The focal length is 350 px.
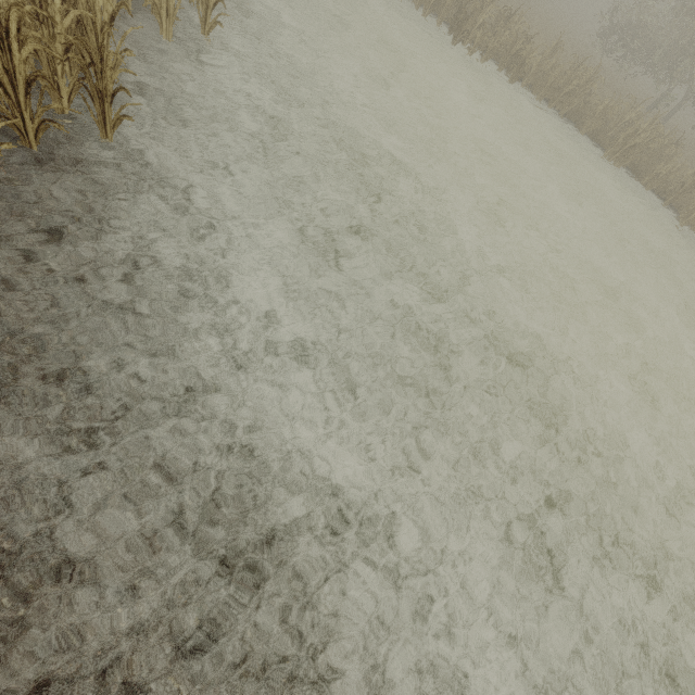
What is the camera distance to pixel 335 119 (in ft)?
25.6

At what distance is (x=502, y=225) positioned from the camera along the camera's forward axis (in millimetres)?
9062

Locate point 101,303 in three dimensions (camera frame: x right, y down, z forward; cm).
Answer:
(-263, -47, 372)

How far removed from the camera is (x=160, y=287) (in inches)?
161

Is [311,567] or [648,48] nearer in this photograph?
[311,567]

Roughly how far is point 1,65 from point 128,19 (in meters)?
4.25

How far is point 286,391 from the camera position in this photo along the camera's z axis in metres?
4.16

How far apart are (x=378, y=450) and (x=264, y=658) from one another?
7.27 ft

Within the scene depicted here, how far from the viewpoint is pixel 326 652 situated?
310 cm

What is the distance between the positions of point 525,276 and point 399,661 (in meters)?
7.75

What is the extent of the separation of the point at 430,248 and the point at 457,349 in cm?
235

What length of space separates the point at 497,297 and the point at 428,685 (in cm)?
628

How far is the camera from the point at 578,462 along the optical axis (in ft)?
19.0

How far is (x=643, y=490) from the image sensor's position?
616 cm

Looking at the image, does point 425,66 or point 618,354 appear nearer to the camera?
point 618,354

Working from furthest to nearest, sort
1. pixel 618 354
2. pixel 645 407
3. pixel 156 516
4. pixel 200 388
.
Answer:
pixel 618 354
pixel 645 407
pixel 200 388
pixel 156 516

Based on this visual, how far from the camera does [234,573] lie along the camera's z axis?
10.2 ft

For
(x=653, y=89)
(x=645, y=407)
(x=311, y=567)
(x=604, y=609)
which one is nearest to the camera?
(x=311, y=567)

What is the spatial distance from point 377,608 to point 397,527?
31.1 inches

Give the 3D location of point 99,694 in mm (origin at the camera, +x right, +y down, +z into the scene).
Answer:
(-1742, 2436, 2439)

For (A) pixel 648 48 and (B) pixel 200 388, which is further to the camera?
(A) pixel 648 48

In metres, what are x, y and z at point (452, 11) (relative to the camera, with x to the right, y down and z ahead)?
(4.38, -14.05, 14.52)

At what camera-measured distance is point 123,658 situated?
2570mm
